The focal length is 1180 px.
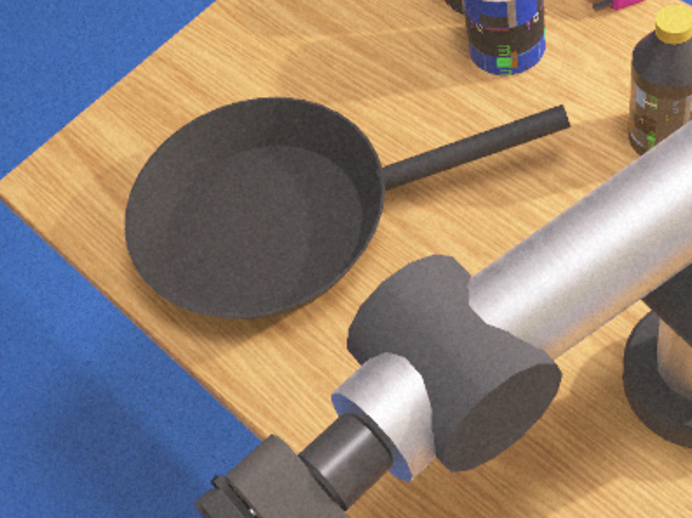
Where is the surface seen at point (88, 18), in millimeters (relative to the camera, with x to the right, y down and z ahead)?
(-541, -504, 2454)

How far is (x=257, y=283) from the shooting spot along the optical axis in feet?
3.477

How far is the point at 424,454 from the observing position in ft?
2.271

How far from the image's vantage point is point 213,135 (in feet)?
3.710

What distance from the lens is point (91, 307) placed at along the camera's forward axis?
2062 millimetres

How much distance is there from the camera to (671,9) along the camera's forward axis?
3.132 ft

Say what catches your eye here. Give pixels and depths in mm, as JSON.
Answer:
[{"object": "pan", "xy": [276, 203], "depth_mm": 1104}, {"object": "can", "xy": [504, 7], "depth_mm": 1059}, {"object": "bottle", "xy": [668, 79], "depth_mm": 969}]

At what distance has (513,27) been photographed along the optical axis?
1081 mm

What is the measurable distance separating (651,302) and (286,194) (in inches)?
15.91

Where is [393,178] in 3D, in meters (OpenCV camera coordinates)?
(0.042, -0.071, 1.048)

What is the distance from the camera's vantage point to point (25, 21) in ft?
8.141

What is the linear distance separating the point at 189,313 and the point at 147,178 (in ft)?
0.452

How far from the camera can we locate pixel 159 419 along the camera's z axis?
1.923 m

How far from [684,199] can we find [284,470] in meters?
0.279
